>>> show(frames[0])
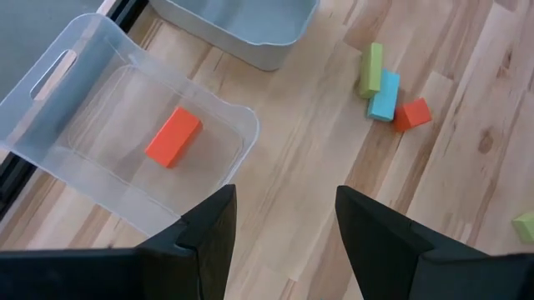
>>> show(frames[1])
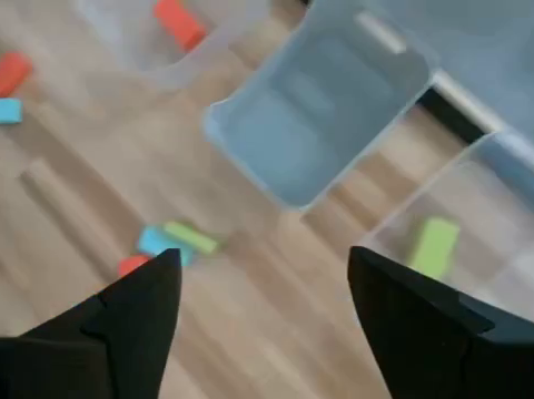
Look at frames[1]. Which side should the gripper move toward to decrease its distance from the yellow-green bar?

left

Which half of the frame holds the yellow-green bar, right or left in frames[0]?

right

